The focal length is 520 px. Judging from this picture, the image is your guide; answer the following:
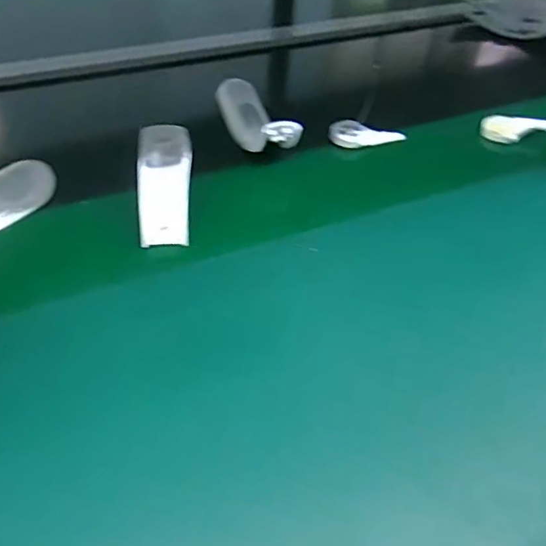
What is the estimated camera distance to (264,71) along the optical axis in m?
1.443

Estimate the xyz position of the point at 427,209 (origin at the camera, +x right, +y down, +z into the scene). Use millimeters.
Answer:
(192, -79, 644)

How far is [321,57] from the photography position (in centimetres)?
134.2

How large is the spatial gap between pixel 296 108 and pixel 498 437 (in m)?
1.086

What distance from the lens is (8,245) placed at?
0.501 metres

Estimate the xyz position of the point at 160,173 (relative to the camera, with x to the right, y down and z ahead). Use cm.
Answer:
(-11.5, -10.2, 52.9)

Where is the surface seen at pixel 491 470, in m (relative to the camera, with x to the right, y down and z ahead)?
(0.247, 0.224, 0.589)

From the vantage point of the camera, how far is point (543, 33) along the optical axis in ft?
2.976

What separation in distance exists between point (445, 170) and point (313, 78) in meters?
0.835

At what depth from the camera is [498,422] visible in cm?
58.8

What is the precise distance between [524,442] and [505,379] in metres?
0.069

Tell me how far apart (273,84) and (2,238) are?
110.4 centimetres

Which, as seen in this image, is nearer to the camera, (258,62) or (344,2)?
(344,2)

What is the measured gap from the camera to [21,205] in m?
0.535

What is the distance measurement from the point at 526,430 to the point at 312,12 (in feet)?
3.580

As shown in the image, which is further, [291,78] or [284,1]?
[291,78]

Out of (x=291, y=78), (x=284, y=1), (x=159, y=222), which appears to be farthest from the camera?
(x=291, y=78)

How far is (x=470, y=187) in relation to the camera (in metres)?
0.647

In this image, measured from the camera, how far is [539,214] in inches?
24.98

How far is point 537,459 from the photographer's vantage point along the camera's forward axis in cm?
55.7

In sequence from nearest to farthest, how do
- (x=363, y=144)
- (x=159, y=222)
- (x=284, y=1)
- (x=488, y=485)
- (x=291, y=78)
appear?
(x=159, y=222), (x=488, y=485), (x=363, y=144), (x=284, y=1), (x=291, y=78)

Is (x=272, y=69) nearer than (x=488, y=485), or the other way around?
(x=488, y=485)

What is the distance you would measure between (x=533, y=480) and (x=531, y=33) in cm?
75.6
